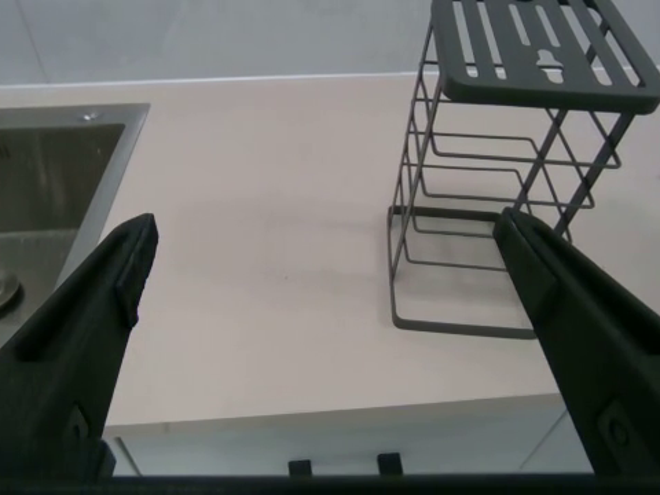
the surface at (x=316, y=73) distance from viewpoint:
72.6 centimetres
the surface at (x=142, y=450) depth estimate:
30.6 centimetres
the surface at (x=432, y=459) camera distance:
39.5 centimetres
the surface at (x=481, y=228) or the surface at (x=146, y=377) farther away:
the surface at (x=481, y=228)
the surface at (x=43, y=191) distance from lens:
60.6 centimetres
